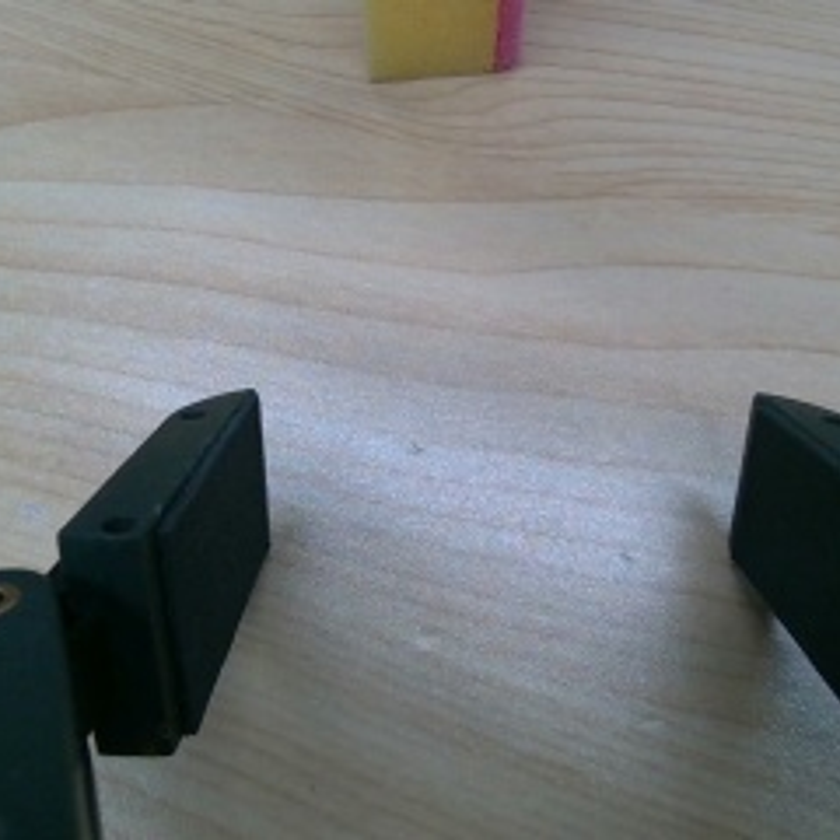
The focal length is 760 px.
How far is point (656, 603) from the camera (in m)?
0.104
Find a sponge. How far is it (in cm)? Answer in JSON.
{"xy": [432, 36], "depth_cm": 14.4}
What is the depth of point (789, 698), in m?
0.099
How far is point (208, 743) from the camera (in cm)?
9.6
